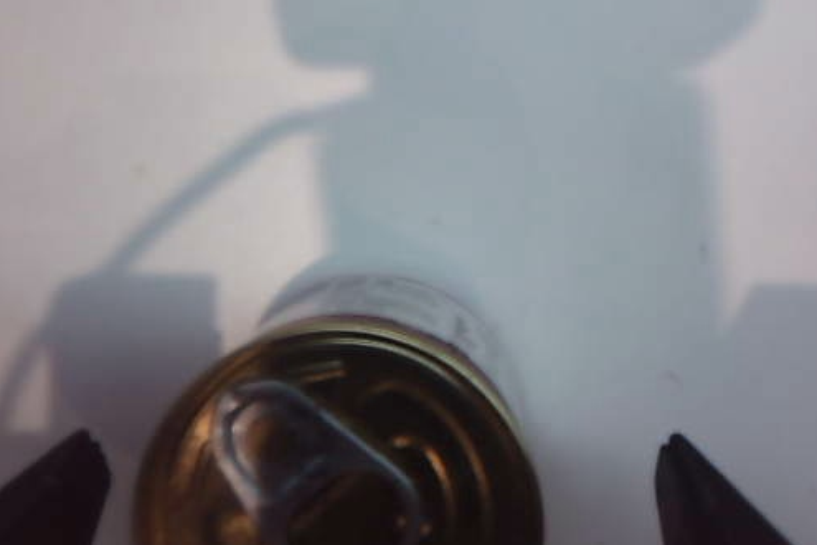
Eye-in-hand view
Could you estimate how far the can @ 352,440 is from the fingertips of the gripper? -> 0.007 m
